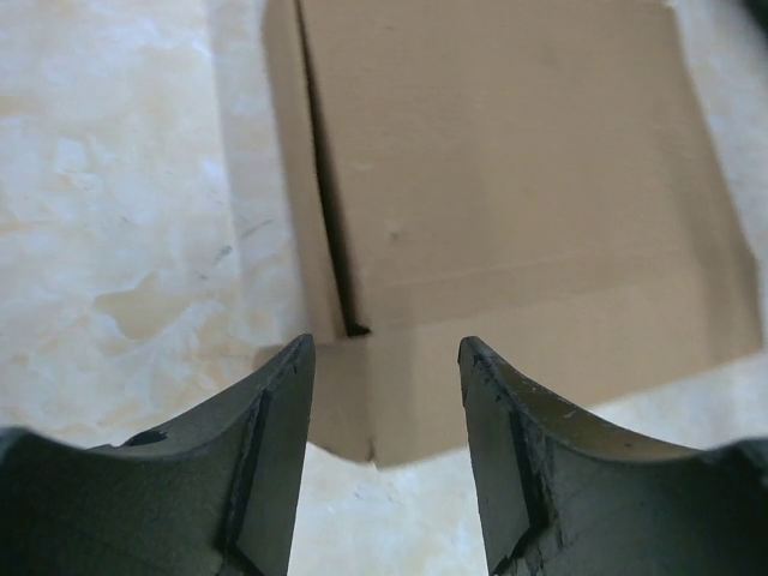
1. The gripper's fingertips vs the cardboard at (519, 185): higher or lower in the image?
lower
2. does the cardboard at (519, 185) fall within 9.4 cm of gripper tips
no
